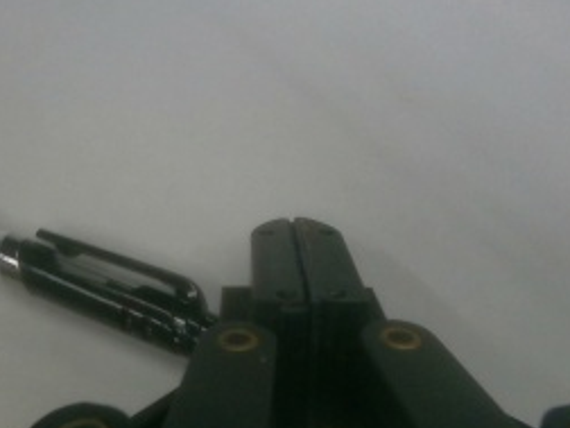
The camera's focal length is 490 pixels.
How far away does point (39, 406) sit from the point where this was shot in cm?
=> Somewhere near 10.3 cm.
what depth is the pen located at (53, 266) at
Give it in cm.
=> Looks like 10.8 cm.
Relative to point (256, 281), how far back does point (141, 112) sit in cm?
=> Looks like 5.7 cm.
Depth reading at point (482, 50) in cm?
=> Maybe 14.6 cm.
what is distance of point (320, 261) to the camera
Give it in cm.
=> I'd estimate 8.5 cm.
